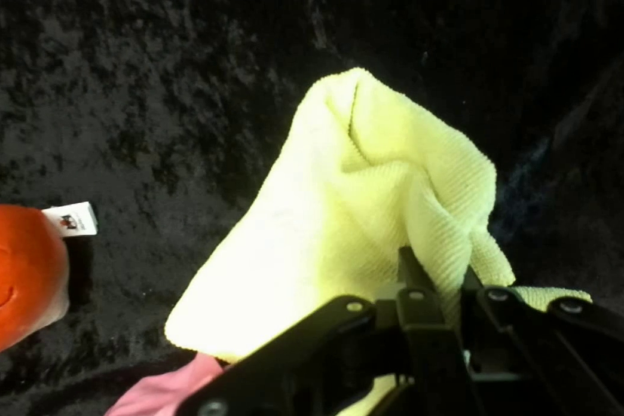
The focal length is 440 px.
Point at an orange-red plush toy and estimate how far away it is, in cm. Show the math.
Pixel: (17, 250)
Edge pixels: (18, 206), (18, 340)
Span in pixels = 340 − 206 = 134 px
True span ≈ 7.2 cm
Distance from the camera = focal length × true span / span in pixels = 440 × 7.2 / 134 = 23.6 cm
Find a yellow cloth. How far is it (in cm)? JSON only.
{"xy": [378, 186], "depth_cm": 17.2}
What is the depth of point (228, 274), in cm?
18.7
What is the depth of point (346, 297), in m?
0.122
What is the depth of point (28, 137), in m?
0.270
